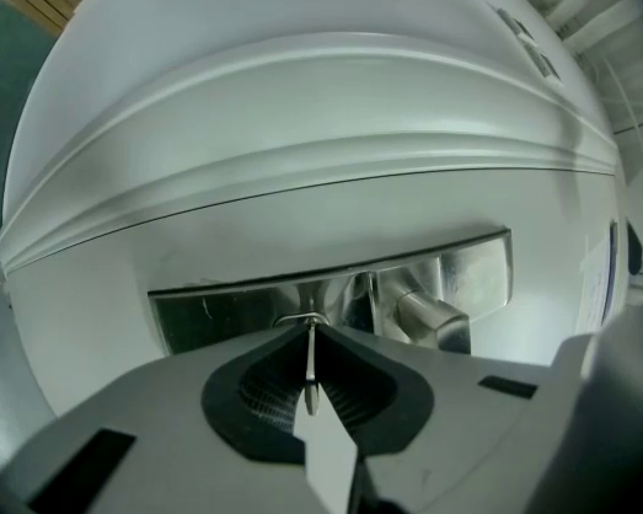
- depth from camera for the shiny lock plate located at (216,312)
A) 8 inches B) 5 inches C) 12 inches
- B
- depth from camera for the door handle located at (434,315)
A) 3 inches B) 1 inch C) 2 inches
- A
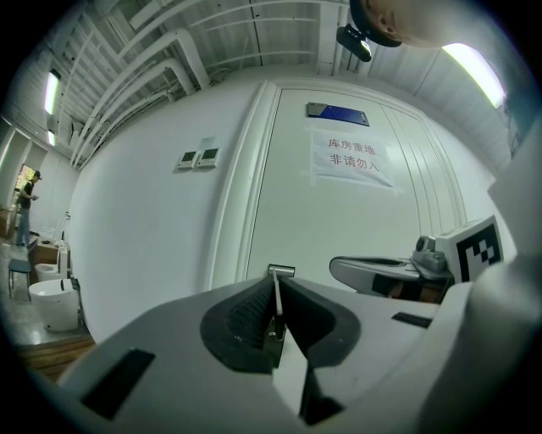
- depth from camera for the spot at (238,135)
A) 30 inches B) 11 inches C) 18 inches D) 49 inches
- C
- depth from camera for the lock plate located at (281,272)
A) 6 inches B) 12 inches
- B
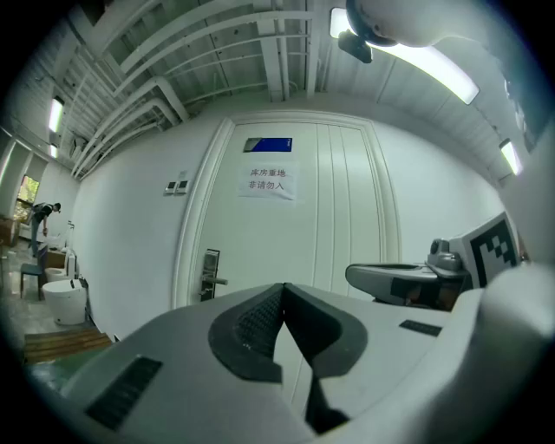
- depth from camera for the lock located at (210,275)
A) 94 inches B) 21 inches C) 10 inches D) 44 inches
- B
- depth from camera for the spot at (270,98)
A) 36 inches B) 25 inches
- A
